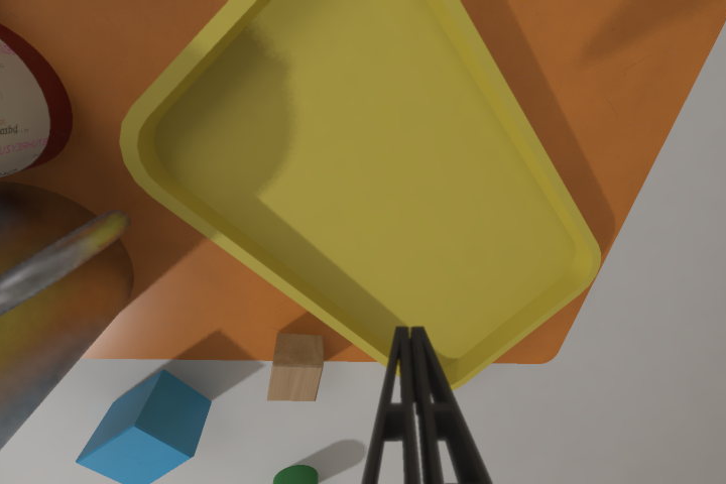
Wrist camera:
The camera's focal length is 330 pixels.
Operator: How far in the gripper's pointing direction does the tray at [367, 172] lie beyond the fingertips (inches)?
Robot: roughly 4.1 inches
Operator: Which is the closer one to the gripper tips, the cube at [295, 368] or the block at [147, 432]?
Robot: the cube
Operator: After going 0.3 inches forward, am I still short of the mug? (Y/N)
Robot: Y
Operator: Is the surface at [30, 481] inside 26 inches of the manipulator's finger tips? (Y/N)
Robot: Y
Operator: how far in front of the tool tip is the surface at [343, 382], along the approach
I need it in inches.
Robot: roughly 3.3 inches
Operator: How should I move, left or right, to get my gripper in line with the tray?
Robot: left
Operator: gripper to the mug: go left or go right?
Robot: left
